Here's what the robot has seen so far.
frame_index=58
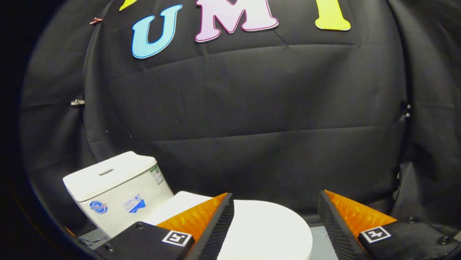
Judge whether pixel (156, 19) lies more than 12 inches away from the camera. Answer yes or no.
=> Yes
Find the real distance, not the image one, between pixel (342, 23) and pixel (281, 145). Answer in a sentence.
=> They're about 26.2 inches apart.
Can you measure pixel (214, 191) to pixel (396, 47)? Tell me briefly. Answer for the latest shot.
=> About 48.8 inches, straight-line.
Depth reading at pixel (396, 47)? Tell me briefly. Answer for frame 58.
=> Close to 16.2 inches.
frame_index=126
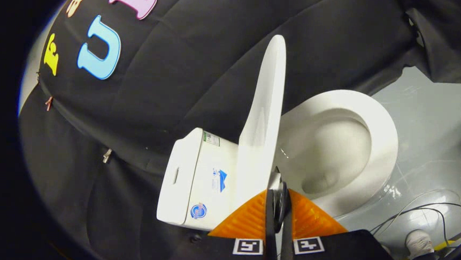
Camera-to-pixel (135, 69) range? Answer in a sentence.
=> The camera is 24.3 inches from pixel (135, 69).
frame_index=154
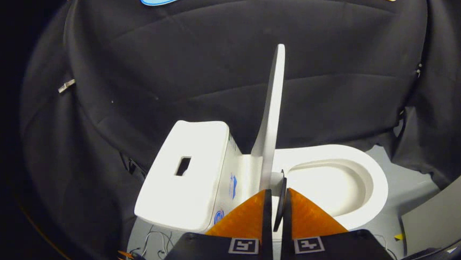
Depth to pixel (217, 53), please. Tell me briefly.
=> Depth: 22.4 inches.
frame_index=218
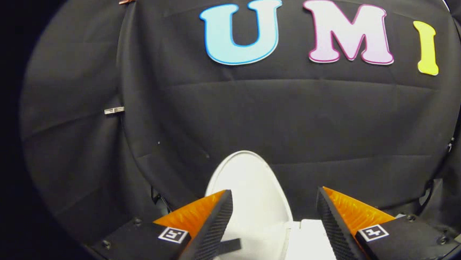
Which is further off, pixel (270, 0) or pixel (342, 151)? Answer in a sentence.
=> The more distant is pixel (342, 151).
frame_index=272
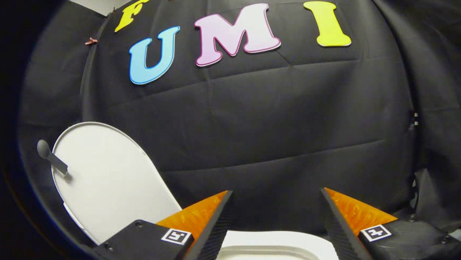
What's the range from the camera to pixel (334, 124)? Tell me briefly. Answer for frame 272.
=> Close to 22.4 inches.
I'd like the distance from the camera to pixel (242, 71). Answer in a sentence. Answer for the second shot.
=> The camera is 26.5 inches from pixel (242, 71).
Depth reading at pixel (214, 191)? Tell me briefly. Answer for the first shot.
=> 33.4 inches, roughly.
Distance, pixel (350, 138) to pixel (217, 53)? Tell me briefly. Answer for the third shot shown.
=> Roughly 37.7 inches in a straight line.
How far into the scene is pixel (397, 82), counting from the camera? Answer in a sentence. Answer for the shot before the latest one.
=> The camera is 15.7 inches from pixel (397, 82).
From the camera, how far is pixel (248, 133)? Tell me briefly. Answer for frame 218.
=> Looks like 27.0 inches.
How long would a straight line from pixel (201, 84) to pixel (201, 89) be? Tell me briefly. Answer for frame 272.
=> roughly 0.8 inches
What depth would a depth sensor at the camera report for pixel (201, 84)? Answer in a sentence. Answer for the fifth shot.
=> The depth is 26.3 inches.
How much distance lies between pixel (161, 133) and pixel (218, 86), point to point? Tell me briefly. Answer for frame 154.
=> Around 18.2 inches, point to point.
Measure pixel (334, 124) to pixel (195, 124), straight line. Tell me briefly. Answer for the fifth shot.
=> About 21.6 inches, straight-line.
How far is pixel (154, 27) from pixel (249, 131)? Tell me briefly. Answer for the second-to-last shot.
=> Around 28.5 inches.
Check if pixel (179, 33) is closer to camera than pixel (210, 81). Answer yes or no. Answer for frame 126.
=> Yes
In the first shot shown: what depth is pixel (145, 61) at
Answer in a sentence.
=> Its depth is about 28.6 inches.
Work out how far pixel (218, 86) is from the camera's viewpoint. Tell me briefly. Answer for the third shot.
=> Maybe 26.5 inches.
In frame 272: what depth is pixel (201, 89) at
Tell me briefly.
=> Close to 26.4 inches.
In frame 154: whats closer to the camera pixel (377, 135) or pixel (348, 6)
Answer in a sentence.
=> That's pixel (348, 6).
